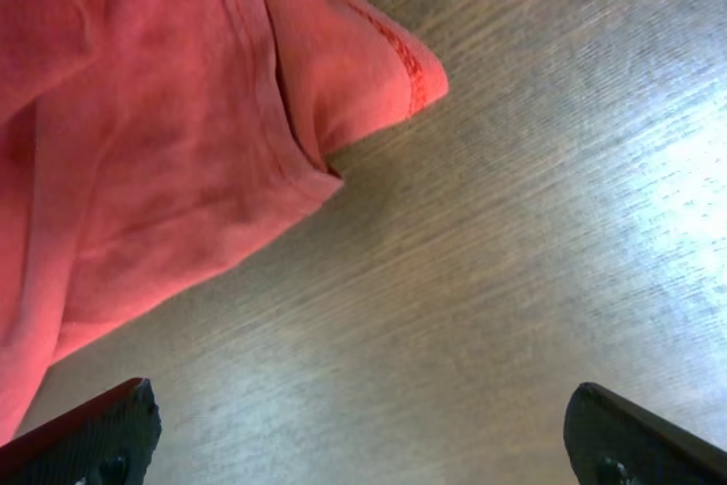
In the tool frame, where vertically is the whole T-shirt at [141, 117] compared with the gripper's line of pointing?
Up by 2.0 in
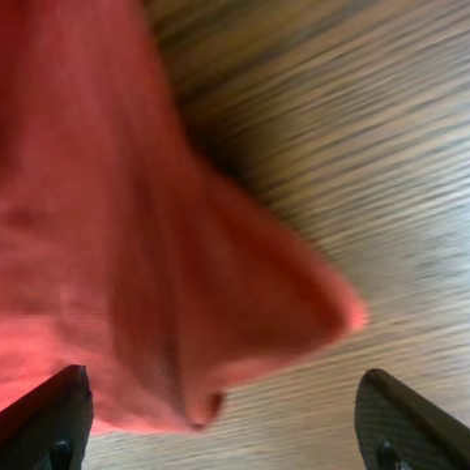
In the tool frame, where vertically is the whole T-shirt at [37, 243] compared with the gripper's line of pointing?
Up by 1.1 in
